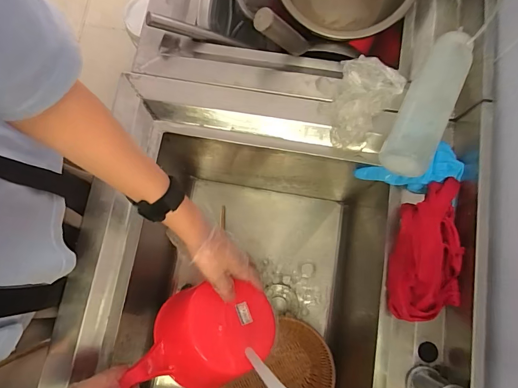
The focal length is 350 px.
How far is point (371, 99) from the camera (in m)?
0.525
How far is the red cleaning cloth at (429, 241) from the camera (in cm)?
48.6
